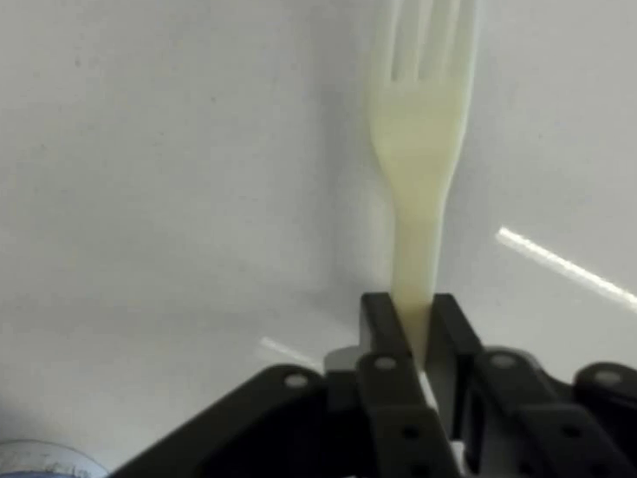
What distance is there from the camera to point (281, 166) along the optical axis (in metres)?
0.172

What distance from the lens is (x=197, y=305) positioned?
0.603 feet

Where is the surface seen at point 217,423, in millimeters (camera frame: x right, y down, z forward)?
(-17, 31, 105)

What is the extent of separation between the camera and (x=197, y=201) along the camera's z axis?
0.174m

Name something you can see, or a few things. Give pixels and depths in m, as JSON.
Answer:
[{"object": "pale cream plastic-looking fork", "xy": [420, 146], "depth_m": 0.152}]

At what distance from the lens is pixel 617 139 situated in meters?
0.173

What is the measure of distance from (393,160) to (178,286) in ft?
0.237

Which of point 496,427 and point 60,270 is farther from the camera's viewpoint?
point 60,270

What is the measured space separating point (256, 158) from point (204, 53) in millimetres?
30

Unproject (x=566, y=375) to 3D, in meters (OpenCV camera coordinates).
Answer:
(0.075, 0.042, 0.196)

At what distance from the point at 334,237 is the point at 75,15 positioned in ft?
0.287

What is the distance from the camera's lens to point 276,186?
0.174m

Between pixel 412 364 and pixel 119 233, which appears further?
pixel 119 233

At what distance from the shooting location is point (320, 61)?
0.537ft

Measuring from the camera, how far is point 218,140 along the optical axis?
0.554 ft

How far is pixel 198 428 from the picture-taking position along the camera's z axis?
10.3 centimetres

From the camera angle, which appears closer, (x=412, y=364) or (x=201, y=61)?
(x=412, y=364)

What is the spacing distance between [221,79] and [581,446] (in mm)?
119
